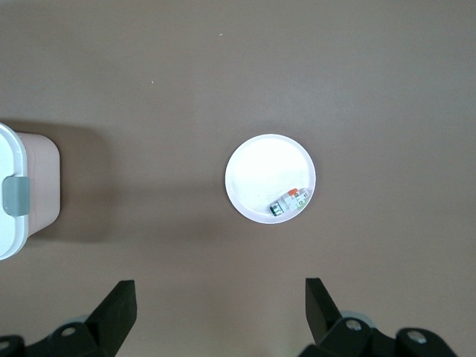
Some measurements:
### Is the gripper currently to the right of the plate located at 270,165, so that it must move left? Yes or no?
no

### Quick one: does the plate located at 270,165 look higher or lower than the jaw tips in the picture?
The plate located at 270,165 is higher in the picture.

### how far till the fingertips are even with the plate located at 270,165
It's 0.44m.

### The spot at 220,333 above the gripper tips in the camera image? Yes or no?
No.

